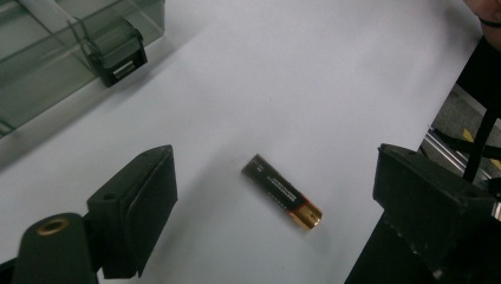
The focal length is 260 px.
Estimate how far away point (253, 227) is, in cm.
14.1
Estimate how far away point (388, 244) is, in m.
0.163
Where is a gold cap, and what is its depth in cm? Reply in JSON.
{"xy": [306, 215], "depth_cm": 13.8}
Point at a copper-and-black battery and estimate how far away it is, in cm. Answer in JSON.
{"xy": [286, 195], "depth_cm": 13.7}
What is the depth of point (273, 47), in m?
0.184
